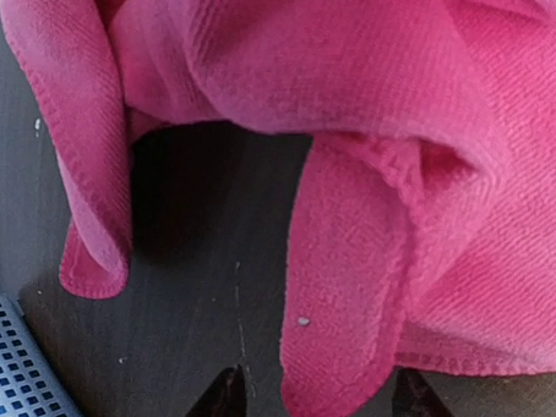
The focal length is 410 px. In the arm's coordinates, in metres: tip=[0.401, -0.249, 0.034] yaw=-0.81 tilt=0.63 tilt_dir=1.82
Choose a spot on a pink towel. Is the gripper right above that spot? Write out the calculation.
Pink towel: at (477, 34)
Where the gripper would land: (318, 389)
Offset right in the picture ≈ 0.030 m
Offset up in the picture ≈ 0.083 m
Picture right, in the arm's axes = (cos(yaw), sin(yaw)) = (cos(-0.81), sin(-0.81)) = (0.689, -0.724)
Picture up, in the arm's axes = (-sin(yaw), cos(yaw)) = (0.724, 0.689)
Move = offset right · picture right + offset up · picture up = 0.030 · (0.689, -0.724) + 0.083 · (0.724, 0.689) = (0.081, 0.035) m
New position = tip + move = (0.401, -0.249) + (0.081, 0.035) = (0.482, -0.214) m
Distance to move = √(0.081² + 0.035²) = 0.088 m
Lined up (within 0.02 m)? 0.088 ≥ 0.02, so no
